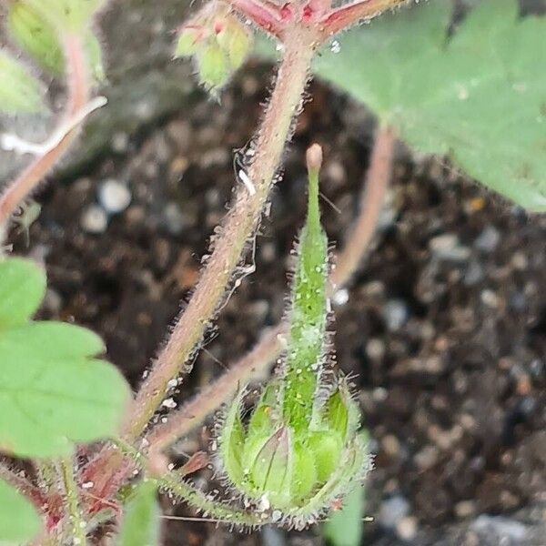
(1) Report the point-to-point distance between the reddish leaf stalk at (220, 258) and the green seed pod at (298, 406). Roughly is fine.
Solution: Approximately 1 cm.
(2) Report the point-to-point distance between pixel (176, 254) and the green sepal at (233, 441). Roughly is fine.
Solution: Approximately 4 cm.
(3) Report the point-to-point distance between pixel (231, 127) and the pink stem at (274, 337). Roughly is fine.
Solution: Approximately 3 cm.
